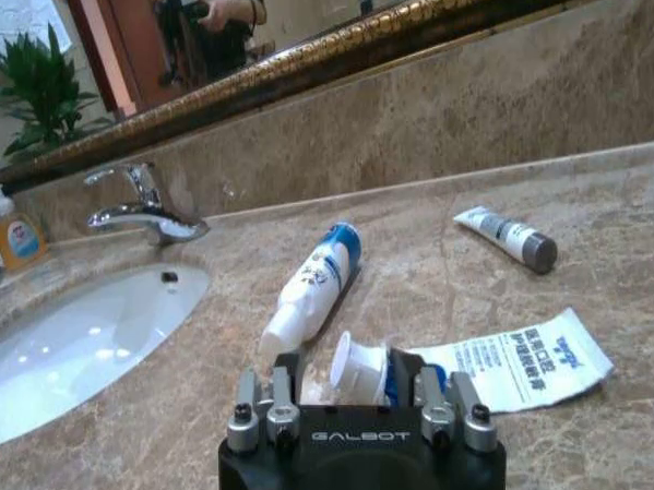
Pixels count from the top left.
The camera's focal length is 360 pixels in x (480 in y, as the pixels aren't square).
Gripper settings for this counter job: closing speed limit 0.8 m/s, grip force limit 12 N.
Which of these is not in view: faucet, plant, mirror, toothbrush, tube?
Toothbrush
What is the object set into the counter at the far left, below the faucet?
It is a white oval sink basin.
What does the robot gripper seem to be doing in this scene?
It seems to be picking up or tidying toiletries on a bathroom counter.
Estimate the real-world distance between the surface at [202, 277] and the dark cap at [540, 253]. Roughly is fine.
419 mm.
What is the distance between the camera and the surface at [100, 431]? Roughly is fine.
293 mm.
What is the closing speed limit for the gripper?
0.8 m/s
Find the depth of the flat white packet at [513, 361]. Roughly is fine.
213 mm.
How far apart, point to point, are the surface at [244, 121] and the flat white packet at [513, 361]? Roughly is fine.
509 mm.
